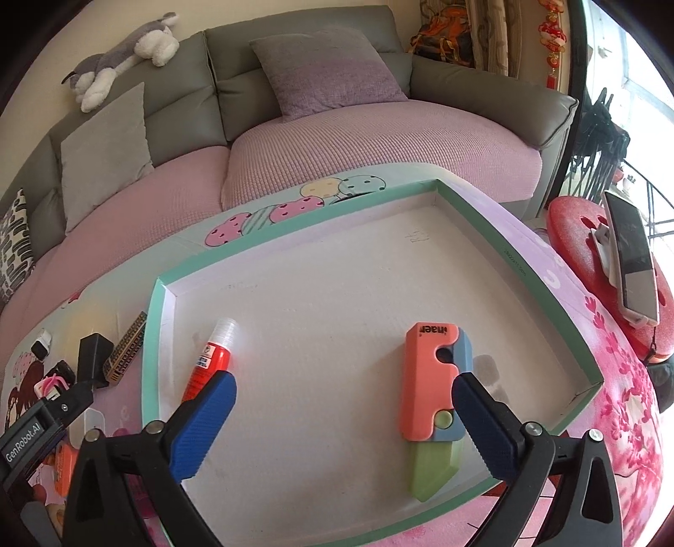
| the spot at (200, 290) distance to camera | 219 millimetres |
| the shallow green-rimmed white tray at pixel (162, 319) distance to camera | 191 millimetres |
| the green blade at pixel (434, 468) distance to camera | 107 millimetres |
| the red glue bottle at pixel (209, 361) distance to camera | 154 millimetres |
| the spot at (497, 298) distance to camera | 175 millimetres |
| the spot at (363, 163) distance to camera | 389 millimetres |
